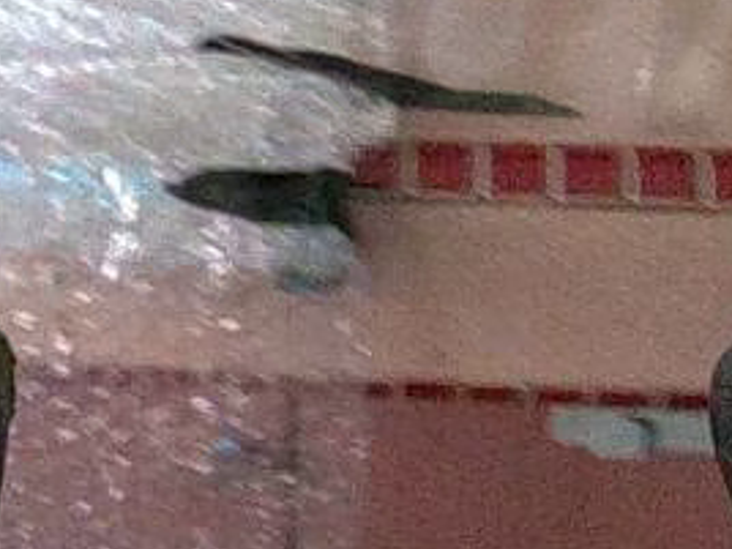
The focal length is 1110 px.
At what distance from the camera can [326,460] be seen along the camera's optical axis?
30.9cm

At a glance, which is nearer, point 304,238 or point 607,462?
point 304,238

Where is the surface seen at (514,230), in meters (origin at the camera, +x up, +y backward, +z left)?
(0.011, -0.275, -0.036)

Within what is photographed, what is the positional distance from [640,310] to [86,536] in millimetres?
182

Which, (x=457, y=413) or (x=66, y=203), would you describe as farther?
(x=457, y=413)

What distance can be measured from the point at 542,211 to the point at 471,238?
0.02m

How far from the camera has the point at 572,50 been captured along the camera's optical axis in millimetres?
338

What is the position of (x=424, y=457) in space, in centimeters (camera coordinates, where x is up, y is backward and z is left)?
(-5.4, -32.7, -1.6)

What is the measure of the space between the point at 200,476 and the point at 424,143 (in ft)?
0.39

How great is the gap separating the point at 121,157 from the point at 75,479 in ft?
0.36

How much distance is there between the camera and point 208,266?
0.26m

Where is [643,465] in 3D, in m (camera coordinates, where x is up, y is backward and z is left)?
(-0.059, -0.347, -0.084)

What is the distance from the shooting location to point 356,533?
1.083ft

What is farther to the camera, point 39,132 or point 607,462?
point 607,462

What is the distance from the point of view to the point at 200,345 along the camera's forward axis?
0.28 metres

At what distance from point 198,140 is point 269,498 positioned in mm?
113

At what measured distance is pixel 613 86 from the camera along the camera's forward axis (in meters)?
0.32

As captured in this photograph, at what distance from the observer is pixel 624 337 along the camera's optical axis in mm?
293

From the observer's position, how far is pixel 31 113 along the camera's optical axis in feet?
0.90

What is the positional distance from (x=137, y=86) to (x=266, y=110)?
0.04 meters

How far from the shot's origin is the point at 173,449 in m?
0.31
